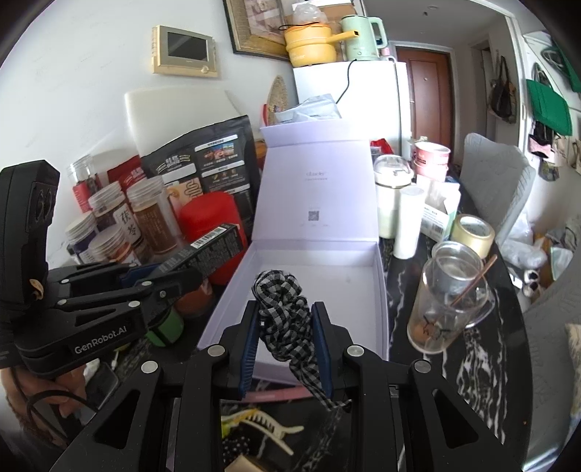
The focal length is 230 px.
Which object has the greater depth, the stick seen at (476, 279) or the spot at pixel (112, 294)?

The stick seen at (476, 279)

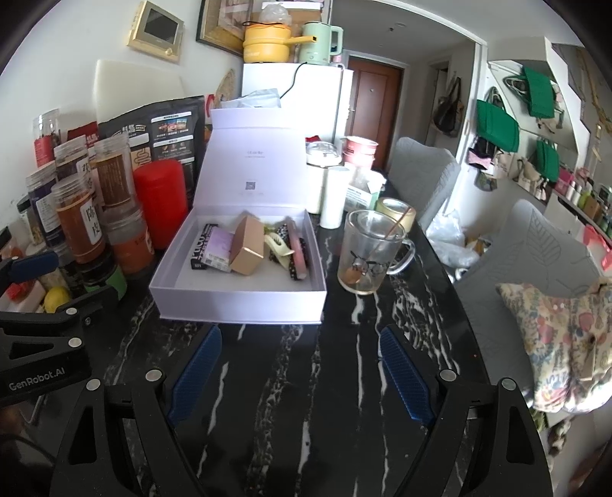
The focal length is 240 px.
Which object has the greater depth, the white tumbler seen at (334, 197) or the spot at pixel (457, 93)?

The spot at pixel (457, 93)

